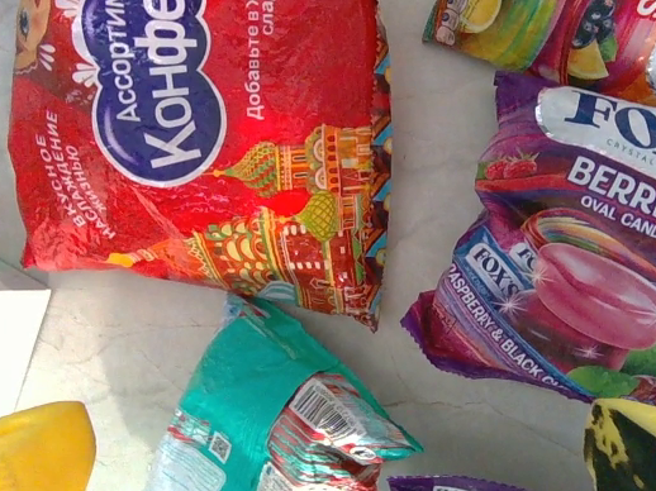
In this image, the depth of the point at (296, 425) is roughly 223 mm.
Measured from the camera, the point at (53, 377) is 339 mm away.
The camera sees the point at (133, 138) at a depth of 228 mm.
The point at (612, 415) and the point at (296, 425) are 161 mm apart.
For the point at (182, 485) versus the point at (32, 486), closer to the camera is the point at (32, 486).
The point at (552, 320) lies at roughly 195 mm from the camera.
